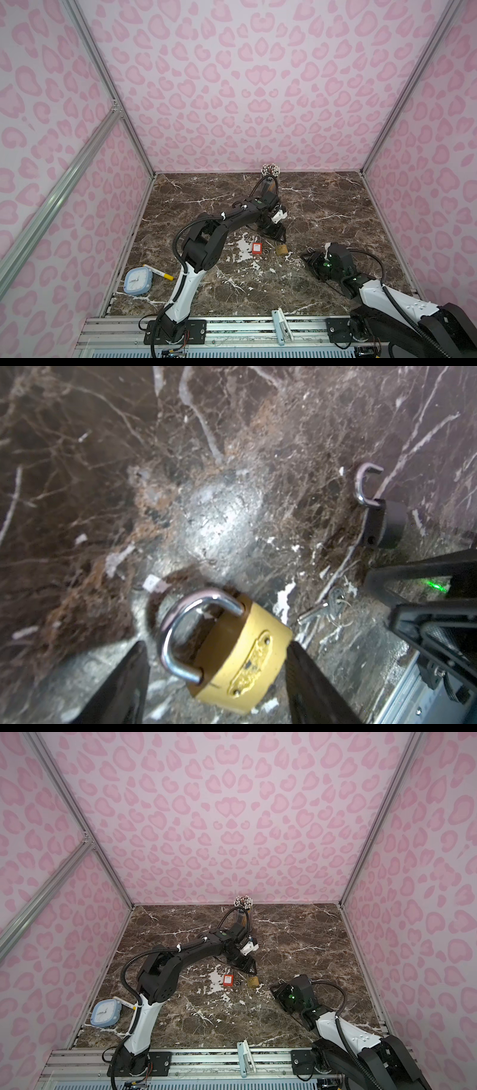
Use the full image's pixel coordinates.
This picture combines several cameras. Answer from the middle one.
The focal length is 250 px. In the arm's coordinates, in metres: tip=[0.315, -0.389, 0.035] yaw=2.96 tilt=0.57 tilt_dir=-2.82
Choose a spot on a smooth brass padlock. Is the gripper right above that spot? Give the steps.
Smooth brass padlock: pixel (238, 660)
Spot straight below the gripper: (185, 619)
Error right in the image ≈ 0.018 m
Error up in the image ≈ -0.016 m
Image right, in the arm's axes = (cos(yaw), sin(yaw)) = (cos(2.96), sin(2.96)) = (-0.984, 0.181)
Image up, in the arm's axes = (-sin(yaw), cos(yaw)) = (-0.181, -0.984)
Move = error right · image right + error up · image up = 0.018 · (-0.984, 0.181) + (-0.016) · (-0.181, -0.984) = (-0.015, 0.019) m
Target = tip + move = (0.315, -0.389) + (-0.015, 0.019) = (0.300, -0.370) m
Length of the move = √((-0.015)² + 0.019²) = 0.024 m
Lined up (within 0.02 m)? 0.024 ≥ 0.02, so no
